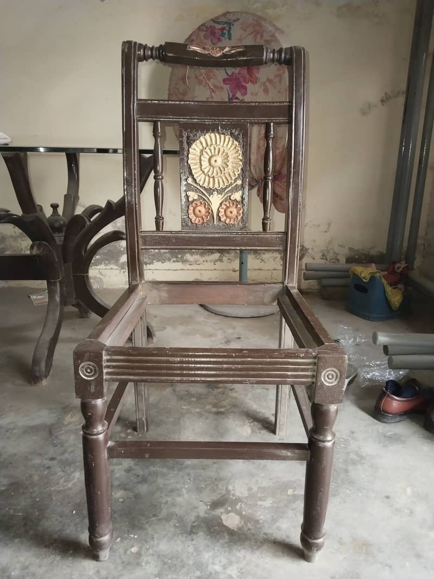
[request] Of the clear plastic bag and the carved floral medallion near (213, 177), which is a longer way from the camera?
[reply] The clear plastic bag
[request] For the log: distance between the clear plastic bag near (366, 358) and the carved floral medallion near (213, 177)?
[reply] 0.84 meters
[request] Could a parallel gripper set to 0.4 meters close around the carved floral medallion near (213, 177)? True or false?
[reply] True
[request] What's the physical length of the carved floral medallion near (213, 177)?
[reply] 0.24 meters
